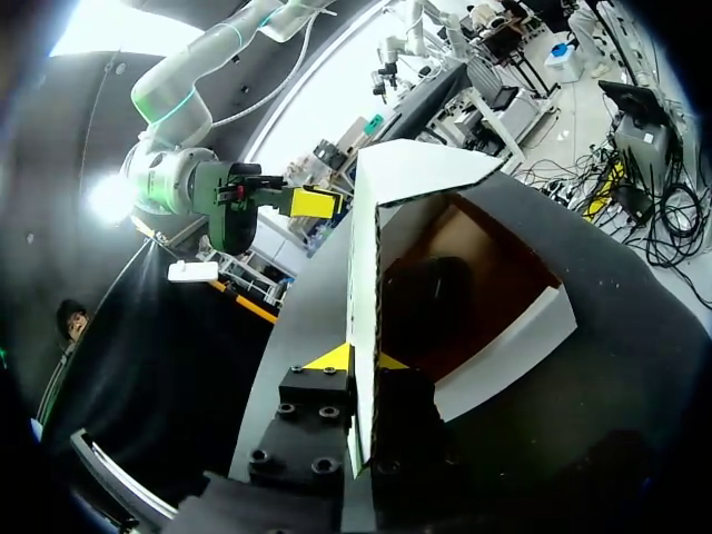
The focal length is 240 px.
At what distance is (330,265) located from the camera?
0.535 meters

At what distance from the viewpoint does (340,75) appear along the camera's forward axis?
11.658 ft

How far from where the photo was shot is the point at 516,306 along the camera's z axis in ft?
0.372

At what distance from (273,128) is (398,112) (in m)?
3.827

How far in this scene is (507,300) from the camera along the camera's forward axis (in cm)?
12.1

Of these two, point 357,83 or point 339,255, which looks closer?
point 339,255

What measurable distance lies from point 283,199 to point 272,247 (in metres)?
4.356

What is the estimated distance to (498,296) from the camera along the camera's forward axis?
5.08 inches

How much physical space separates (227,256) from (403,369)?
158.73 inches

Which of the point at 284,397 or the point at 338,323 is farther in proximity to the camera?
the point at 338,323

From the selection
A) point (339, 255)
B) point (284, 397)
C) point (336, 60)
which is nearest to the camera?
point (284, 397)

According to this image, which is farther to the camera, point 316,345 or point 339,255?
point 339,255

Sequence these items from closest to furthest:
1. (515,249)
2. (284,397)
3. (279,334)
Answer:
(284,397) → (515,249) → (279,334)

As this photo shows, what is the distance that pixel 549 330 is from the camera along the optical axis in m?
0.086

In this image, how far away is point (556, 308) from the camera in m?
0.088

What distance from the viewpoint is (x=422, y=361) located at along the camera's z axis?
15.3 cm

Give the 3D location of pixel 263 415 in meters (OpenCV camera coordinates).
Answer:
(-0.176, 0.286, 0.341)

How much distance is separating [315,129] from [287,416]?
504.4 centimetres

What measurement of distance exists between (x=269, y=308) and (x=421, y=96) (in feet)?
5.061

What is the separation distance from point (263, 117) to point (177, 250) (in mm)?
4123

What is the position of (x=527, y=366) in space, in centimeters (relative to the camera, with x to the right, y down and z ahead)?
(8.4, 5.2, 8.5)

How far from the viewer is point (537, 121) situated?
1091 mm

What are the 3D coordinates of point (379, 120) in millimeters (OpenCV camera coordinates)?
(417, -2677, 3888)
